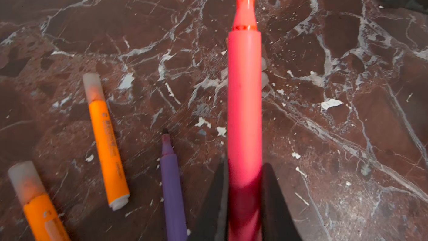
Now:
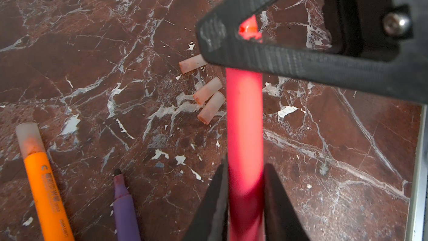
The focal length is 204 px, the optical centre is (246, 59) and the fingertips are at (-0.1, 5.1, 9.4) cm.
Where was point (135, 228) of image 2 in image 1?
[178, 185]
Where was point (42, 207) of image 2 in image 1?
[102, 149]
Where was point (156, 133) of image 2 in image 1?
[201, 102]
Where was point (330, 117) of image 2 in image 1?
[378, 118]
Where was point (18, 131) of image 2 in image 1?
[84, 79]
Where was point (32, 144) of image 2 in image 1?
[95, 92]
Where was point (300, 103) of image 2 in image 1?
[346, 97]
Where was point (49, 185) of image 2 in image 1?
[108, 131]
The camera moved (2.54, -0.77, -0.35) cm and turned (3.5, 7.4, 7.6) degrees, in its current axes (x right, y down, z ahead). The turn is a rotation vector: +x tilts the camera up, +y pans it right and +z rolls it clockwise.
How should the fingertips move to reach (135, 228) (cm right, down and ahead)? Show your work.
Match in image 1: (178, 185)
Lens distortion: small
Corrected for the turn = (178, 185) rotated by (-3.5, -7.4, -7.6) degrees = (164, 220)
Shift in x = 164 − 135 = 29 px
Pixels from centre = 164 − 246 = -82 px
Depth = (focal length × move right − pixels from centre × move ahead) ÷ shift = (204 × 2.54 − (-82) × (-0.35)) ÷ 29 = (518.16 − 28.7) ÷ 29 = 489.46 ÷ 29 = 16.9 cm
Right of the camera ≈ -9.2 cm
Down from the camera ≈ 13.2 cm
Offset = (right, down, depth) − fingertips = (-9.2, 13.2, 16.9) − (-0.1, 5.1, 9.4) = (-9.1, 8.1, 7.5) cm
If I closed now, would that point be between the fingertips? no
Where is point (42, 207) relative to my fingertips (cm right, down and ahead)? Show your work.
Match in image 1: (102, 149)
Lens distortion: small
Corrected for the turn = (102, 149) rotated by (-3.5, -7.4, -7.6) degrees = (69, 198)
Shift in x = 69 − 42 = 27 px
Pixels from centre = 69 − 246 = -177 px
Depth = (focal length × move right − pixels from centre × move ahead) ÷ shift = (204 × 2.54 − (-177) × (-0.35)) ÷ 27 = (518.16 − 61.95) ÷ 27 = 456.21 ÷ 27 = 16.9 cm
Right of the camera ≈ -17.0 cm
Down from the camera ≈ 11.5 cm
Offset = (right, down, depth) − fingertips = (-17.0, 11.5, 16.9) − (-0.1, 5.1, 9.4) = (-16.9, 6.4, 7.5) cm
If I closed now, would that point be between the fingertips? no
